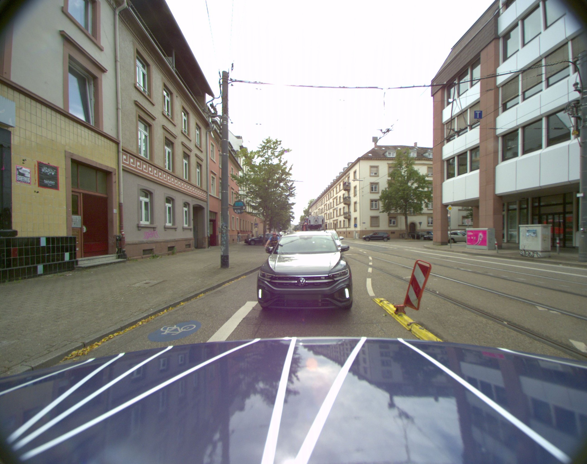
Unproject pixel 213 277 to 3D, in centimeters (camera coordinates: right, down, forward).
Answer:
(-293, 155, 742)

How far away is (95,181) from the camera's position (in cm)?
795

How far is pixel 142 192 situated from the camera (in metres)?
10.4

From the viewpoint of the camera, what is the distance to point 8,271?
5198 mm

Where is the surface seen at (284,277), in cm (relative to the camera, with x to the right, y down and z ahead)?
(-18, 75, 360)

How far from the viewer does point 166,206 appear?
12591 millimetres

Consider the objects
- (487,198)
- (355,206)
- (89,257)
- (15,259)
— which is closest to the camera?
(15,259)

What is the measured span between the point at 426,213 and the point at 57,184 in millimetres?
46084

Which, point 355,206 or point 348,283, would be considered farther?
point 355,206

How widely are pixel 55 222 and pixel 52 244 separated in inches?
27.7

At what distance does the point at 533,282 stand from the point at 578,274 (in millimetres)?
3440

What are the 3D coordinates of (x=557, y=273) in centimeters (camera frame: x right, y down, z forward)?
(992, 149, 779)

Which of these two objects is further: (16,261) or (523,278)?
(523,278)

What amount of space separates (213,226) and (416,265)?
61.5ft

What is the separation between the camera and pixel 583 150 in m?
8.80

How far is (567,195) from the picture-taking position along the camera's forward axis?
13.5 m

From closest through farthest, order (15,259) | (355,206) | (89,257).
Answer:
(15,259), (89,257), (355,206)

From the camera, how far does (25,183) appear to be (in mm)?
5619

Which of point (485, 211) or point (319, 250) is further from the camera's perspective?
point (485, 211)

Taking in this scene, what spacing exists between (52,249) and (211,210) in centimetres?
1360

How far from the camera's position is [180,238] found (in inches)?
549

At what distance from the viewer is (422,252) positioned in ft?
51.3

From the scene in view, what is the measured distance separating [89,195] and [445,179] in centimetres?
2466
